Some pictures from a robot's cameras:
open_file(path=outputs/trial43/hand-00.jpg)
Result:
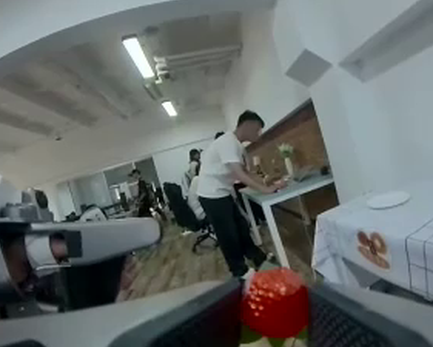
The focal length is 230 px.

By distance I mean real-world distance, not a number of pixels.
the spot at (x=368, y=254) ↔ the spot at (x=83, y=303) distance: 669 mm
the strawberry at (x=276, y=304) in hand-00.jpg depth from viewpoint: 95 mm
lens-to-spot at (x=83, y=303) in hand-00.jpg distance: 212 mm
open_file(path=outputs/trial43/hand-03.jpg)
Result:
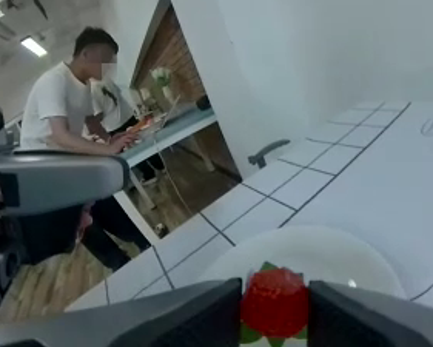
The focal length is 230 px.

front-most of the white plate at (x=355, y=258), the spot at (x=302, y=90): the white plate at (x=355, y=258)
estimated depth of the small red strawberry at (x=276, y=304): 96 mm
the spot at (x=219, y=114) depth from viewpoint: 1025 mm
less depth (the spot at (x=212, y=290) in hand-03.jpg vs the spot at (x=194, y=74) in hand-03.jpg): the spot at (x=212, y=290) in hand-03.jpg
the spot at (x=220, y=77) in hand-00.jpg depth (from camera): 4823 mm
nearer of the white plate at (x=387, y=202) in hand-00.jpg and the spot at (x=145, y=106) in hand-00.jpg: the white plate at (x=387, y=202) in hand-00.jpg
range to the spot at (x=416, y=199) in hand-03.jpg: 154 mm
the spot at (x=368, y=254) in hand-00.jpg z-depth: 554 mm
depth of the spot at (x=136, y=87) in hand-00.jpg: 4990 mm
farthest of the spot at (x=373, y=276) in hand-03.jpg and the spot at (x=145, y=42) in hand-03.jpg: the spot at (x=145, y=42) in hand-03.jpg
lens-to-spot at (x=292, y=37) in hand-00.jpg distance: 1332 mm
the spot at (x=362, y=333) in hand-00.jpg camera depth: 58 mm
